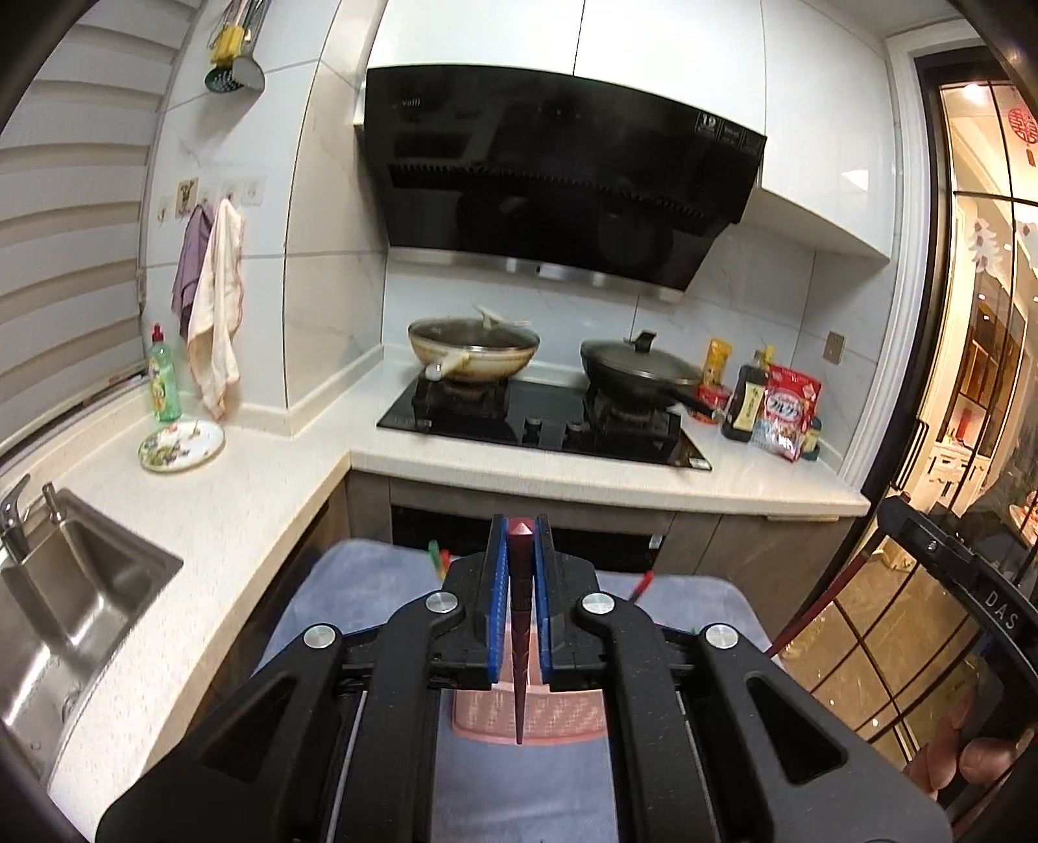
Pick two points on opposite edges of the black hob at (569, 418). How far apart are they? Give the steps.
Actual size ≈ 72.2 cm
Edge pixels: (399, 397), (684, 433)
Size in the image = sqrt((684 - 399)^2 + (433 - 397)^2) = 287 px
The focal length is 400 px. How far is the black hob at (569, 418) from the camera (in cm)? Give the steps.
Distance = focal length * actual size / size in the image = 400 * 72.2 / 287 = 100.6 cm
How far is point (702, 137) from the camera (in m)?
0.632
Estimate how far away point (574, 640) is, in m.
0.072
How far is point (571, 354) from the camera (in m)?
1.249
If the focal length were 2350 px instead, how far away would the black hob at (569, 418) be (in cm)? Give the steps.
Distance = focal length * actual size / size in the image = 2350 * 72.2 / 287 = 591.2 cm
